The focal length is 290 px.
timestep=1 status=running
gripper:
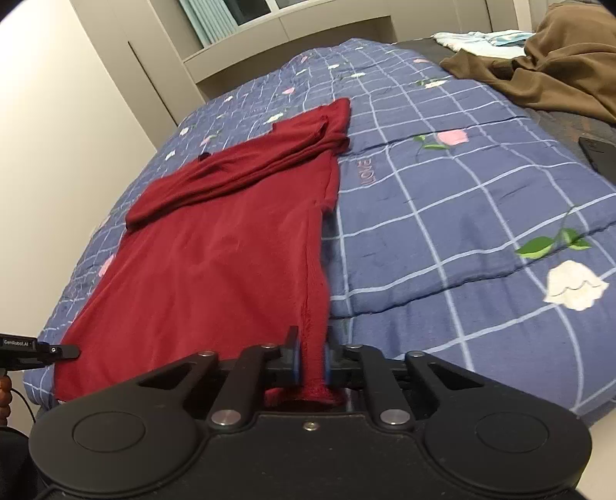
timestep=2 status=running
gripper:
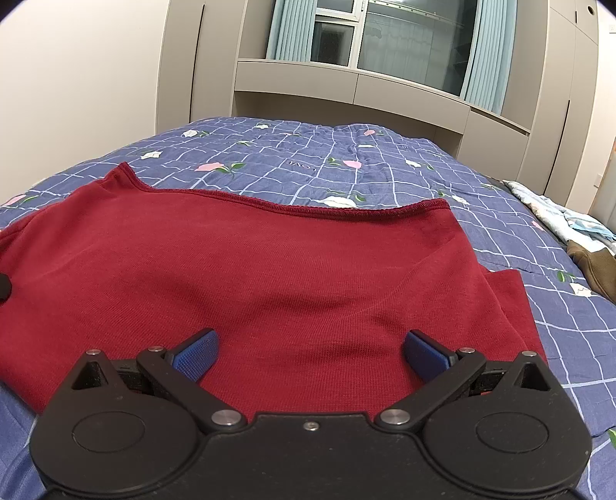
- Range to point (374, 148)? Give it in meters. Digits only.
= 0.741
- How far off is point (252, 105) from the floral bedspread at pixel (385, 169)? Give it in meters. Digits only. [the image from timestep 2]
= 1.387
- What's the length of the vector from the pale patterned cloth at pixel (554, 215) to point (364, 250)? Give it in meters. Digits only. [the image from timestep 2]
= 0.918
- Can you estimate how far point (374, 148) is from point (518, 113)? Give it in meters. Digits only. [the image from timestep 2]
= 1.559
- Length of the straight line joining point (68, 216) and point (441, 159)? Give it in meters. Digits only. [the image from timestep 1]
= 1.614
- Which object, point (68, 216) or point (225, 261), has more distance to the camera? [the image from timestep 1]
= point (68, 216)
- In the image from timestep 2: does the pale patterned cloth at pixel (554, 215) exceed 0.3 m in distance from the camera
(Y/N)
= Y
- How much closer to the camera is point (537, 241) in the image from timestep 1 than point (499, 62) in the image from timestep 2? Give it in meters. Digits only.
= 1.203
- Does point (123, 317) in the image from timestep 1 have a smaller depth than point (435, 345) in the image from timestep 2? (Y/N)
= N
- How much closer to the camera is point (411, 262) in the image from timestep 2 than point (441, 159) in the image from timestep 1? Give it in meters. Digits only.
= 0.044
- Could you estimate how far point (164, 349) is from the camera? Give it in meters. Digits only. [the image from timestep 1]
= 0.218
